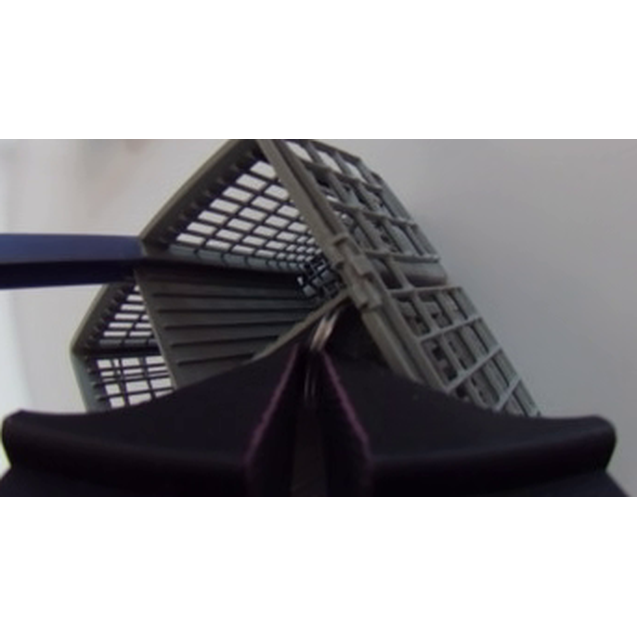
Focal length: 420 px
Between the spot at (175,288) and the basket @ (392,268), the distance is 7.2 cm.
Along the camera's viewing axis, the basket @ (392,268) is 11.7 cm out.
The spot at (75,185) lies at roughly 41.7 cm from the camera.
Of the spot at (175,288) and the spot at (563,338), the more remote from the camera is the spot at (563,338).
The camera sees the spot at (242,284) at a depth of 16.3 cm.
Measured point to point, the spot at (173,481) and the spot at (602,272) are 19.1 cm apart.
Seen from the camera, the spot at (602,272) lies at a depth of 16.1 cm.
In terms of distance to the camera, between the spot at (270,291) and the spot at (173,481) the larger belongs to the spot at (270,291).
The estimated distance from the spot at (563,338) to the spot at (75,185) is 49.4 cm.
